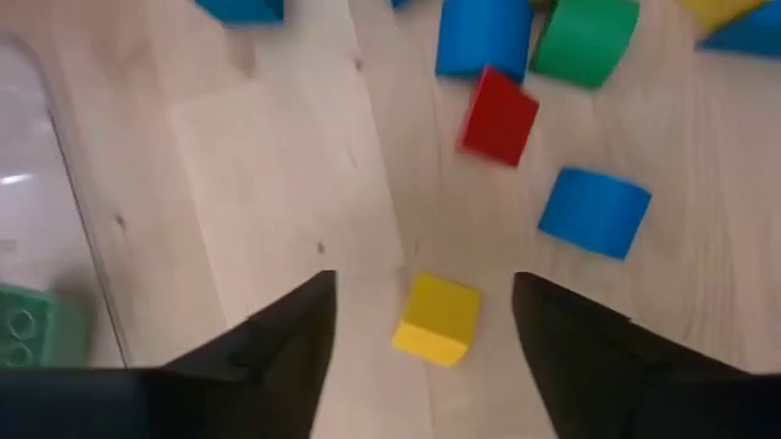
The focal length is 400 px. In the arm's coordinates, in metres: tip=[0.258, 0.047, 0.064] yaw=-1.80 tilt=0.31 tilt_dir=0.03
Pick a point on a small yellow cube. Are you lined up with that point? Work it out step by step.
Small yellow cube: pixel (436, 320)
Going straight down, the gripper lands at: (429, 255)
Offset right in the picture ≈ 0.003 m
Offset up in the picture ≈ -0.027 m
Picture right, in the arm's axes = (cos(yaw), sin(yaw)) = (cos(-1.80), sin(-1.80)) = (-0.227, -0.974)
Picture up, in the arm's axes = (-sin(yaw), cos(yaw)) = (0.974, -0.227)
Move = offset right * picture right + offset up * picture up = 0.003 * (-0.227, -0.974) + (-0.027) * (0.974, -0.227) = (-0.027, 0.003) m
Target = tip + move = (0.258, 0.047) + (-0.027, 0.003) = (0.231, 0.050) m
Distance to move = sqrt((-0.027)^2 + 0.003^2) = 0.027 m
Lined up (within 0.02 m)? 0.027 >= 0.02, so no
